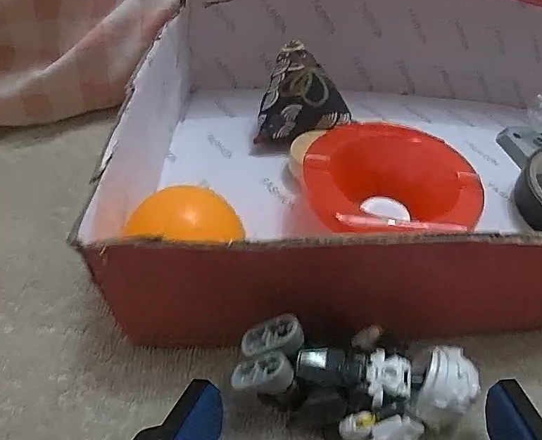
<question>How far does the camera sit from the dark patterned pouch at column 301, row 98? No need to be exact. Write numbers in words.</question>
<answer>Nineteen centimetres</answer>
<question>Work out how far the orange-red dish at column 393, row 186 is from the dark patterned pouch at column 301, row 98. No need to be exact. Write numbers in words.</question>
<answer>Six centimetres</answer>
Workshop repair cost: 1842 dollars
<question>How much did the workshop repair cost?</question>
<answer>The workshop repair cost 1842 dollars.</answer>
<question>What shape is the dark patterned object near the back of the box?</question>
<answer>It is shaped like a pyramid.</answer>
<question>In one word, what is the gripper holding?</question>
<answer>Nothing</answer>
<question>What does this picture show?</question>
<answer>An open reddish box holds an orange ball, a red bowl-like object and a dark patterned item, with a small grey and white toy made of plastic pieces in front of it.</answer>
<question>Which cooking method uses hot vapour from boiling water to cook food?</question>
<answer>Steaming</answer>
